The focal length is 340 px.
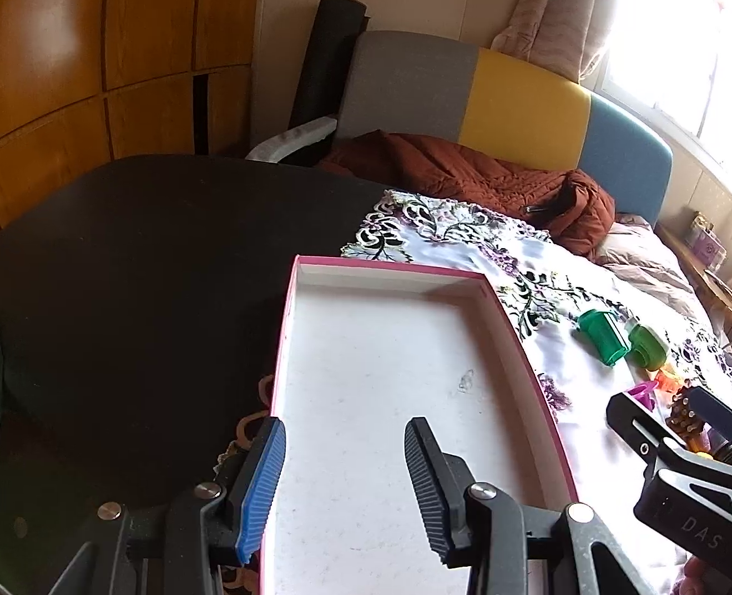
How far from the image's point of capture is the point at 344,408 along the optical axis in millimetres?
223

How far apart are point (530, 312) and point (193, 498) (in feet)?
1.239

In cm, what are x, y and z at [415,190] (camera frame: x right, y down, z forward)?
(10.9, -23.3, 70.9)

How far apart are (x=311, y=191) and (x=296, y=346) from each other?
30.3cm

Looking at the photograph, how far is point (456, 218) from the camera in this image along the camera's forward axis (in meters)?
0.470

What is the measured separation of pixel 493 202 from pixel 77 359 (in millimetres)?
742

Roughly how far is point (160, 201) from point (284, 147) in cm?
38.3

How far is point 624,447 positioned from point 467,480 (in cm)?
27.7

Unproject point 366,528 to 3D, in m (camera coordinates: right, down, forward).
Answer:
(0.002, 0.130, 0.161)

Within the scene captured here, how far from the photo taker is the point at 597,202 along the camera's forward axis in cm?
68.5

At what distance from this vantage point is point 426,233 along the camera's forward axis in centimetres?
43.7

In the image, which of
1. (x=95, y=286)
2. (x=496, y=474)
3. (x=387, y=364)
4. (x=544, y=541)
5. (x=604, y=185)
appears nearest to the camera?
(x=544, y=541)

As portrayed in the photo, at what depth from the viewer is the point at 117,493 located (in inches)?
5.78

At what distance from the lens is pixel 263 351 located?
0.831 ft

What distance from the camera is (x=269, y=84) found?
1217 millimetres

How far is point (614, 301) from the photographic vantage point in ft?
1.379

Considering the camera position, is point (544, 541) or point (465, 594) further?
point (465, 594)

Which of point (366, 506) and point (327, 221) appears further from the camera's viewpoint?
point (327, 221)

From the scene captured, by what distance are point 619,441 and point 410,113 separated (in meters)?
0.978

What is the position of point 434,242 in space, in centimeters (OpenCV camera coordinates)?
(8.6, -6.9, 42.1)

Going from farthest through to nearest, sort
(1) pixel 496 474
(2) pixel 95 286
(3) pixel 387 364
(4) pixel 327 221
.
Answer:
(4) pixel 327 221, (2) pixel 95 286, (3) pixel 387 364, (1) pixel 496 474

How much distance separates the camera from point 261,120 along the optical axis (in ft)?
4.307

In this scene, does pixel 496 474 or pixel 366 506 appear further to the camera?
pixel 496 474
